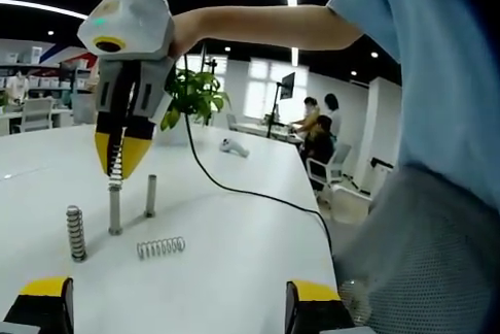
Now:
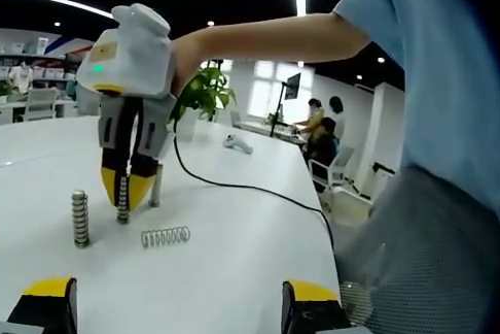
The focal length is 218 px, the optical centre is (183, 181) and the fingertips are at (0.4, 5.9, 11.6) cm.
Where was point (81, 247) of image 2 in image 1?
[78, 261]
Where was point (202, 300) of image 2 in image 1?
[199, 309]
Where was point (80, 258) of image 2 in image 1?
[77, 271]
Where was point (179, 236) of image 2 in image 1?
[174, 246]
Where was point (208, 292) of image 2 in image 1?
[205, 301]
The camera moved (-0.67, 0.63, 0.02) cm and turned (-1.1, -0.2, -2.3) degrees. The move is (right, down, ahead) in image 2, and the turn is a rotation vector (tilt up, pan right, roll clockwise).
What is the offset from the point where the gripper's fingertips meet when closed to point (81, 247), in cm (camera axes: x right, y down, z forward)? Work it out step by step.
Match in image 1: (78, 261)
Lens distortion: too large to triangulate
Estimated depth ≈ 19.1 cm
Right of the camera ≈ -10.0 cm
Down from the camera ≈ 6.5 cm
From the fingertips = (right, down, depth) − fingertips = (-10.0, 6.5, 19.1) − (0.4, 5.9, 11.6) = (-10.4, 0.6, 7.5) cm
Would the fingertips close on that exact spot? no
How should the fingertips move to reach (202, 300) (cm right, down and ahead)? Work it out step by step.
Match in image 1: (199, 309)
Lens distortion: too large to triangulate
Estimated depth ≈ 16.0 cm
Right of the camera ≈ 1.5 cm
Down from the camera ≈ 9.7 cm
From the fingertips = (right, down, depth) − fingertips = (1.5, 9.7, 16.0) − (0.4, 5.9, 11.6) = (1.1, 3.8, 4.4) cm
Would the fingertips close on that exact spot? no
